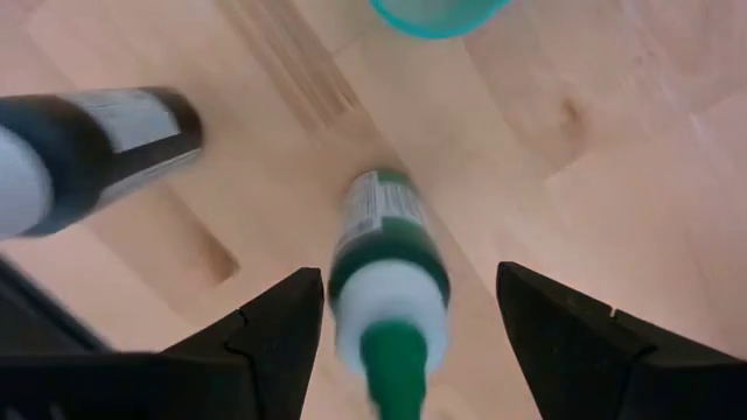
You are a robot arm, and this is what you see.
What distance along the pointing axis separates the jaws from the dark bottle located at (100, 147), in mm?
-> 8 mm
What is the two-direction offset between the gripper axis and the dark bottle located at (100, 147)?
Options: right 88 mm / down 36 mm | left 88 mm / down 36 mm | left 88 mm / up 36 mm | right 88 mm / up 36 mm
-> left 88 mm / up 36 mm
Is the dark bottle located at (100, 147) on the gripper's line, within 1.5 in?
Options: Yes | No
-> No
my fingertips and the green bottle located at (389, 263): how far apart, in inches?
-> 0.6 in
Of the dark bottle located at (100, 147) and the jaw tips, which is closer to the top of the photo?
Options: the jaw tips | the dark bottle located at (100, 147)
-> the dark bottle located at (100, 147)
